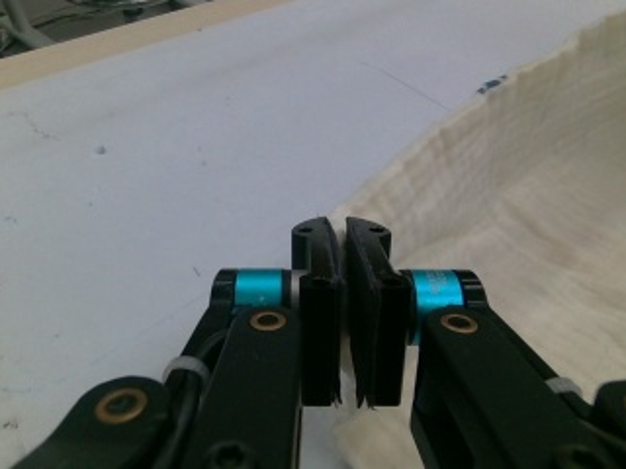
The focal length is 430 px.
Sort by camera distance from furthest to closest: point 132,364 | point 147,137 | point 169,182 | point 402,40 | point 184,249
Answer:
1. point 402,40
2. point 147,137
3. point 169,182
4. point 184,249
5. point 132,364

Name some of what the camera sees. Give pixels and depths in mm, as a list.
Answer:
- white mat [75, 196]: 209 mm

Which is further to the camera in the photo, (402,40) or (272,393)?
(402,40)

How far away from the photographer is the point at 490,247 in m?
0.207

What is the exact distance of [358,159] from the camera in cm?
24.3

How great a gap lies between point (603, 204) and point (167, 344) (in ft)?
0.754

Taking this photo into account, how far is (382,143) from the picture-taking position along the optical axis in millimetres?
255

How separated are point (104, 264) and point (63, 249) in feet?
0.074

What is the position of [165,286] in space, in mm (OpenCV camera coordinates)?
(-64, 22, 181)

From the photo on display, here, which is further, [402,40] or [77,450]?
[402,40]

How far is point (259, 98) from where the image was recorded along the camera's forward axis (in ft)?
0.901

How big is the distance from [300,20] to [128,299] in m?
0.279

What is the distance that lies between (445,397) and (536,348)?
133 mm

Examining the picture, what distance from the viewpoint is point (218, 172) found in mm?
227

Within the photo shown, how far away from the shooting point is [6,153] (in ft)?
0.739

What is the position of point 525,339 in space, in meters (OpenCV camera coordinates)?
(0.088, 0.043, 0.179)

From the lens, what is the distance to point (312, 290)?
0.269 ft

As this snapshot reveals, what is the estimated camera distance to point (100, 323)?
167 millimetres
